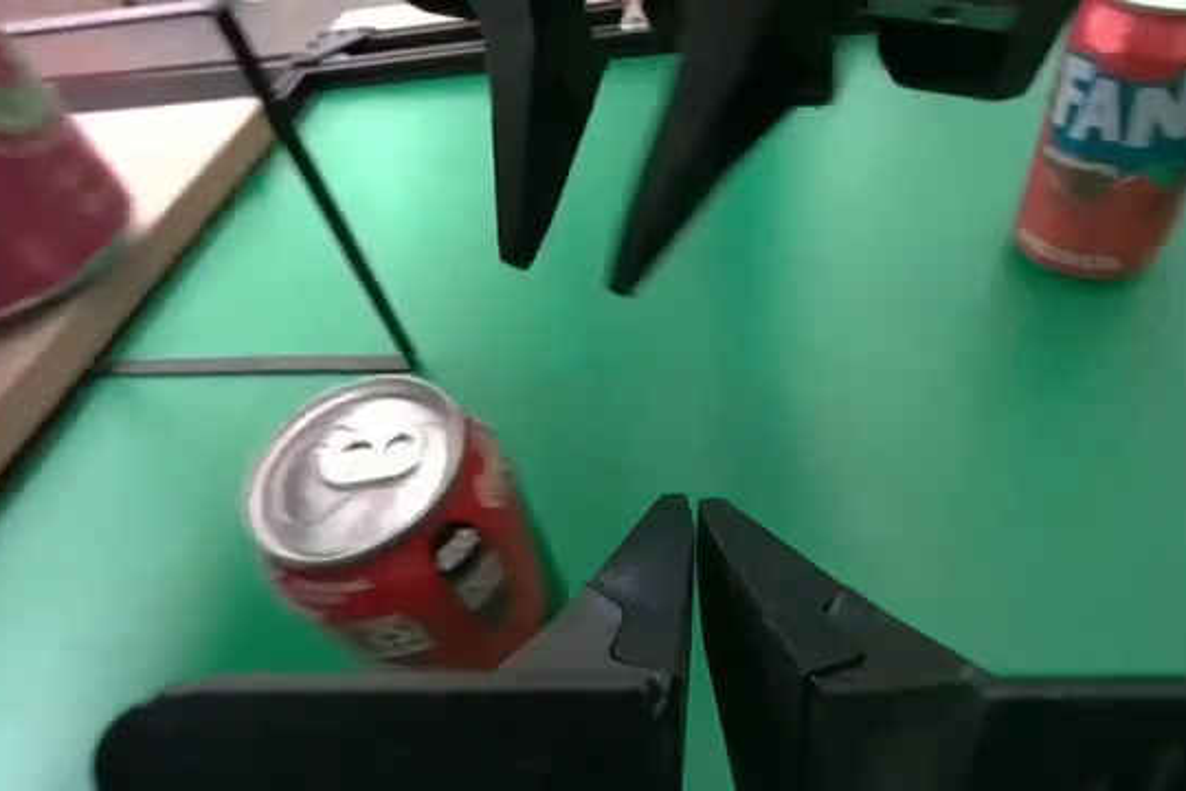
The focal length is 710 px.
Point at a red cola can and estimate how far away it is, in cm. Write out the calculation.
Pixel: (385, 508)
Edges: (274, 580), (515, 490)
Size in pixels = √((515 − 274)² + (580 − 490)²) = 257 px
Actual size ≈ 5.8 cm
Depth = focal length × actual size / size in pixels = 710 × 5.8 / 257 = 16.0 cm
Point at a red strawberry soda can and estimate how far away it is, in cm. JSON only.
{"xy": [1160, 53], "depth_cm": 25.7}
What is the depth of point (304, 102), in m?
0.600
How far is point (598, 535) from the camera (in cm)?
28.6
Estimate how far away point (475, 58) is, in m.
0.582
